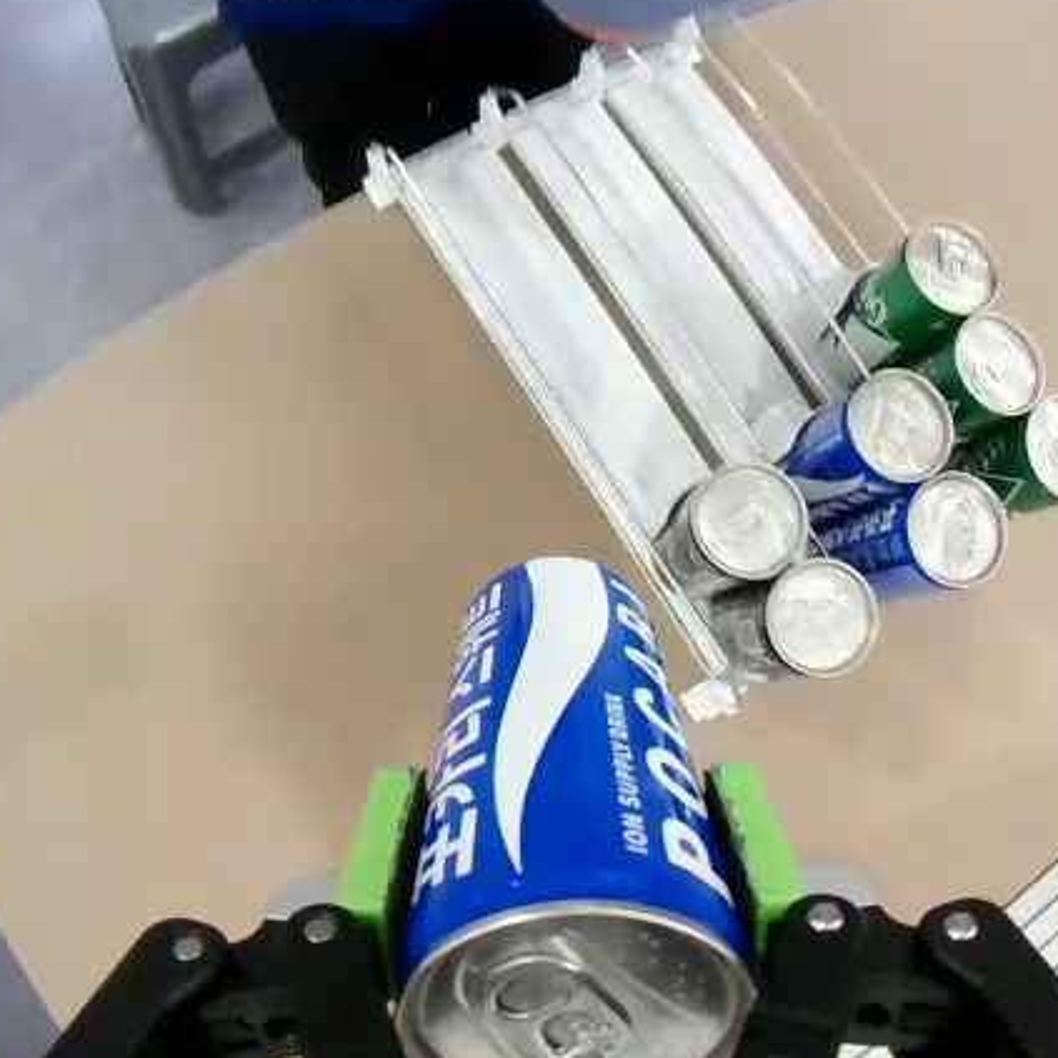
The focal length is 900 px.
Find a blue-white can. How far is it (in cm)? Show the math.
Pixel: (876, 446)
Edges: (846, 401), (896, 493)
Size in the image = sqrt((896 - 846)^2 + (493 - 401)^2) = 105 px
Physical size: about 4.7 cm
Distance from the camera = focal length * physical size / size in the image = 900 * 4.7 / 105 = 40.3 cm
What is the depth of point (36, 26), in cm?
148.0
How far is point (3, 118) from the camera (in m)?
1.440
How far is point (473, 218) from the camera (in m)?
0.520
